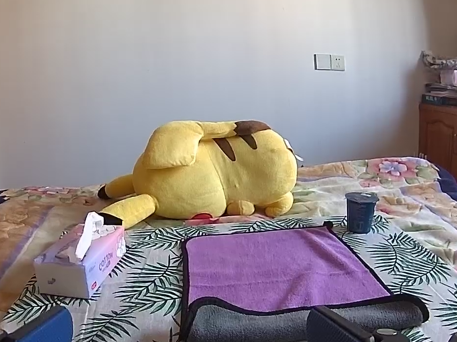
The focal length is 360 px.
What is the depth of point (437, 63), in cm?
148.4
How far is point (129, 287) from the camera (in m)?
0.512
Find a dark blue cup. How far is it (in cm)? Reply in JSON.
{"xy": [360, 203], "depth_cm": 62.0}
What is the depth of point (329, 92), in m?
1.702
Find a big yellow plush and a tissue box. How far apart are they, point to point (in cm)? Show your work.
Big yellow plush: pixel (192, 168), depth: about 78.3 cm
Tissue box: pixel (65, 278), depth: about 47.8 cm
Gap in the image plane: about 26.5 cm
Depth gap = 78.3 - 47.8 = 30.5 cm
Distance = sqrt(gap in the image plane^2 + depth gap^2) = sqrt(26.5^2 + 30.5^2) = 40.4 cm
